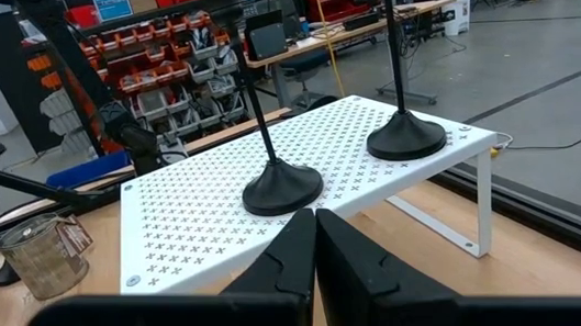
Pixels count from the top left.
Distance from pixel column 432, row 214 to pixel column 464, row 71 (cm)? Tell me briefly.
approx 358.6 cm
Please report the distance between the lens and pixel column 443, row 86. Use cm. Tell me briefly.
Close to 334.8 cm.
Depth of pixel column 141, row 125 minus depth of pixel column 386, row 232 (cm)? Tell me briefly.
Roughly 26.2 cm.
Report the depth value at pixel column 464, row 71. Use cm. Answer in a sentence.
I'd estimate 354.6 cm.
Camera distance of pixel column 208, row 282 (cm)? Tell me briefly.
23.7 cm.
